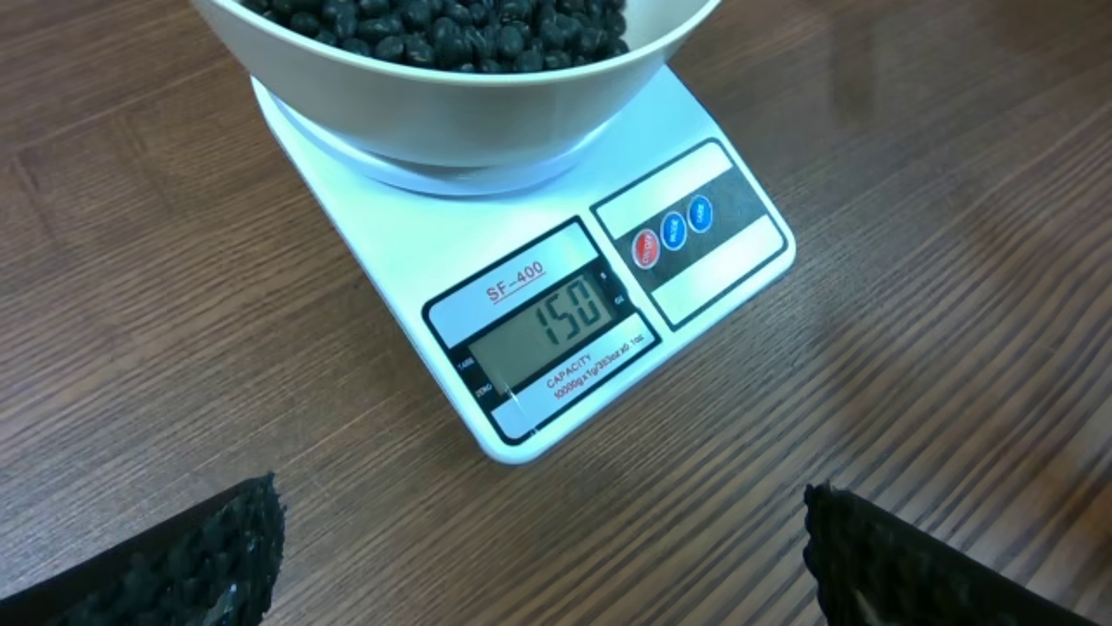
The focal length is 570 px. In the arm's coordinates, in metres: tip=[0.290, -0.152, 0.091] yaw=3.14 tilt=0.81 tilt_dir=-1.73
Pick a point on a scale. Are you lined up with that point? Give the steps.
Scale: pixel (558, 266)
Going straight down, the gripper lands at: (506, 514)
Error right in the picture ≈ 0.014 m
Error up in the picture ≈ 0.083 m
Picture right, in the arm's axes = (cos(yaw), sin(yaw)) = (cos(3.14), sin(3.14)) = (-1.000, 0.002)
Picture up, in the arm's axes = (-sin(yaw), cos(yaw)) = (-0.002, -1.000)
Move = error right × picture right + error up × picture up = 0.014 × (-1.000, 0.002) + 0.083 × (-0.002, -1.000) = (-0.014, -0.083) m
Goal = tip + move = (0.290, -0.152) + (-0.014, -0.083) = (0.276, -0.235) m
Distance to move = √((-0.014)² + (-0.083)²) = 0.084 m
Lined up (within 0.02 m)? 0.084 ≥ 0.02, so no
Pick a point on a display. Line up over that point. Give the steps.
Display: pixel (549, 327)
Going straight down, the gripper lands at: (506, 514)
Error right in the picture ≈ 0.012 m
Error up in the picture ≈ 0.061 m
Picture right, in the arm's axes = (cos(yaw), sin(yaw)) = (cos(3.14), sin(3.14)) = (-1.000, 0.002)
Picture up, in the arm's axes = (-sin(yaw), cos(yaw)) = (-0.002, -1.000)
Move = error right × picture right + error up × picture up = 0.012 × (-1.000, 0.002) + 0.061 × (-0.002, -1.000) = (-0.012, -0.061) m
Goal = tip + move = (0.290, -0.152) + (-0.012, -0.061) = (0.278, -0.213) m
Distance to move = √((-0.012)² + (-0.061)²) = 0.062 m
Already lined up (within 0.02 m)? 0.062 ≥ 0.02, so no
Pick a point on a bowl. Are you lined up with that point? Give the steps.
Bowl: pixel (438, 119)
Going straight down, the gripper lands at: (506, 514)
Error right in the picture ≈ -0.026 m
Error up in the picture ≈ 0.090 m
Picture right, in the arm's axes = (cos(yaw), sin(yaw)) = (cos(3.14), sin(3.14)) = (-1.000, 0.002)
Picture up, in the arm's axes = (-sin(yaw), cos(yaw)) = (-0.002, -1.000)
Move = error right × picture right + error up × picture up = -0.026 × (-1.000, 0.002) + 0.090 × (-0.002, -1.000) = (0.026, -0.090) m
Goal = tip + move = (0.290, -0.152) + (0.026, -0.090) = (0.316, -0.242) m
Distance to move = √(0.026² + (-0.090)²) = 0.094 m
Lined up (within 0.02 m)? 0.094 ≥ 0.02, so no
